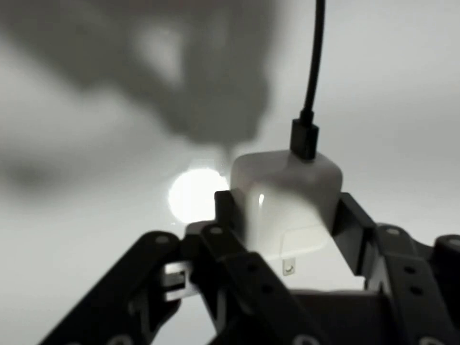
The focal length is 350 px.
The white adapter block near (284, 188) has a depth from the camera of 14.6cm.
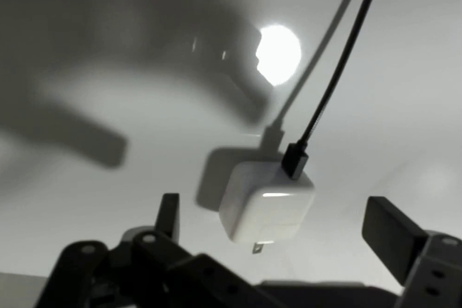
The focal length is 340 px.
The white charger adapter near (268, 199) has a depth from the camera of 18.9cm.
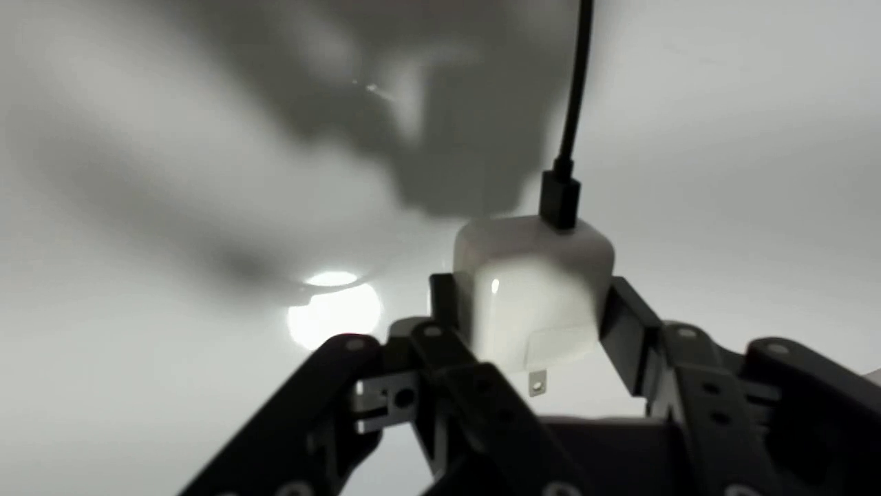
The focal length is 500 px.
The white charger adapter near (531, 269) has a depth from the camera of 14.1cm.
